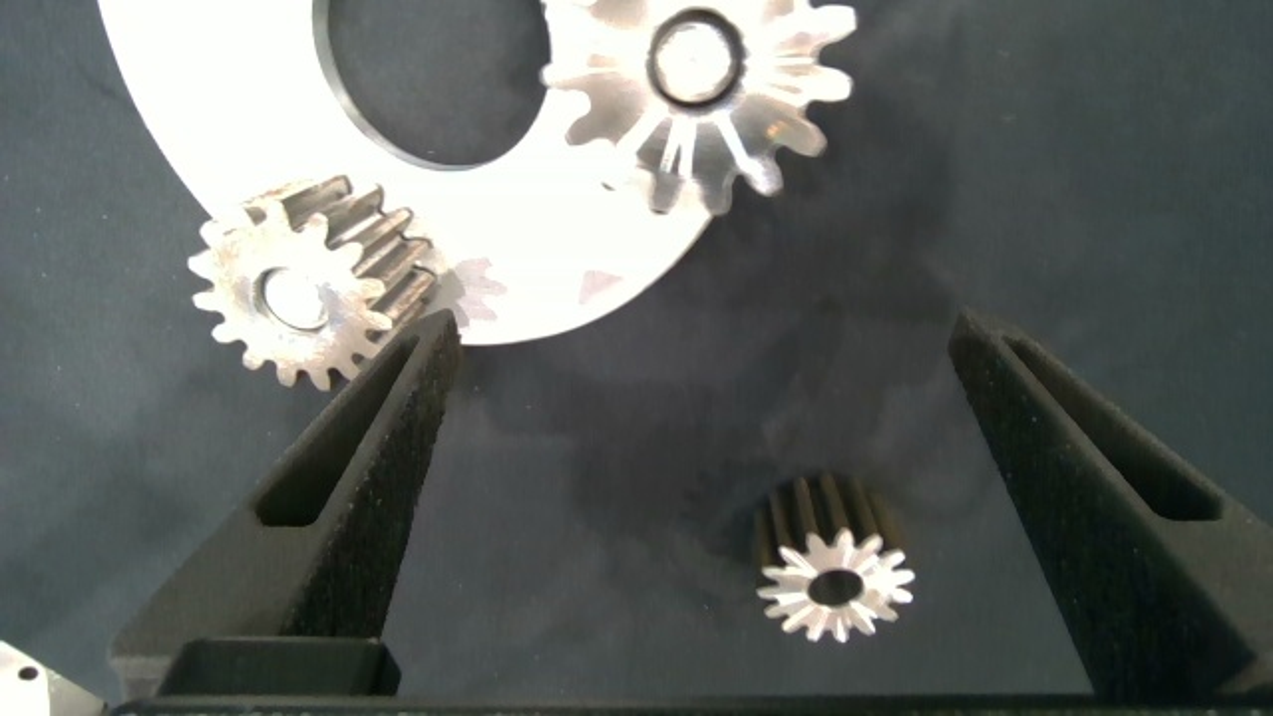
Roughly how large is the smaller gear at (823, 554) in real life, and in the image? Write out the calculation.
Real span ~ 4.3 cm
Endpoints: (794, 484), (854, 627)
Span in pixels = sqrt((854 - 794)**2 + (627 - 484)**2) = 155 px
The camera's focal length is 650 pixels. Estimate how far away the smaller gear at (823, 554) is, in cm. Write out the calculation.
Distance = focal length * real span / span in pixels = 650 * 4.3 / 155 = 18.0 cm
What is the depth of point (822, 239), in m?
0.16
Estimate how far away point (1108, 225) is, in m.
0.15
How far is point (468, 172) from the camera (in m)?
0.15
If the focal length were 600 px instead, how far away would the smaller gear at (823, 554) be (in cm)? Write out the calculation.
Distance = focal length * real span / span in pixels = 600 * 4.3 / 155 = 16.6 cm
